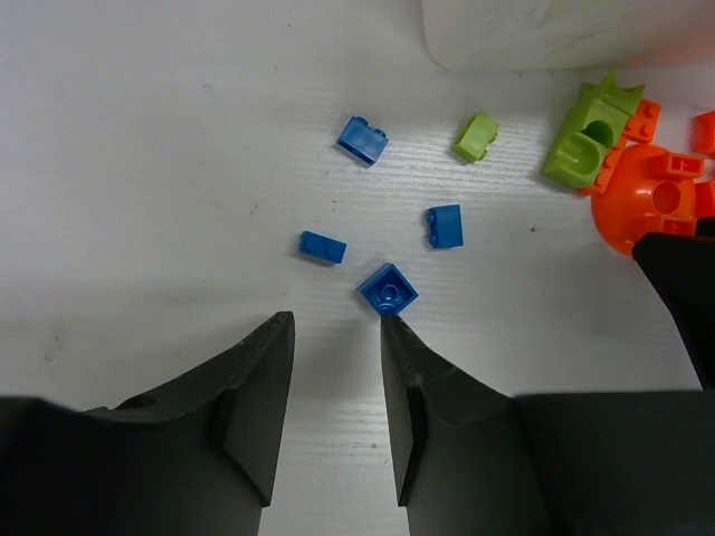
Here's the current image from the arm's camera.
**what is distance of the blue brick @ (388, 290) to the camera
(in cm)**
16.2

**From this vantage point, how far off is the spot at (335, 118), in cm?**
16.1

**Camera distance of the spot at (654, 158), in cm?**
16.9

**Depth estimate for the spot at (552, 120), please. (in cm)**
17.4

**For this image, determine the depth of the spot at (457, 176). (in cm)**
16.9

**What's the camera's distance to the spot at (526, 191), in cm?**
17.4

